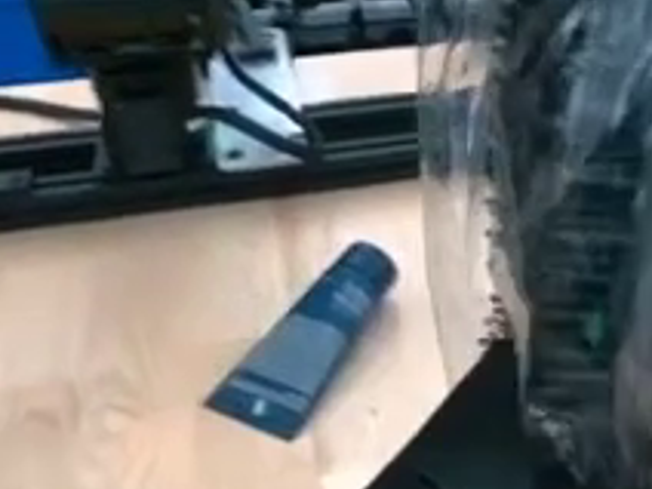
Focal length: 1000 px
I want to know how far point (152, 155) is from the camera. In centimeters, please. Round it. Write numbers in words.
Fifty-five centimetres

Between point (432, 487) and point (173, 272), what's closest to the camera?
Point (432, 487)

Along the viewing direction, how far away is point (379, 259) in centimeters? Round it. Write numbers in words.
Forty-seven centimetres

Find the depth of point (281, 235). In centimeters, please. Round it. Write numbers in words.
Fifty-four centimetres

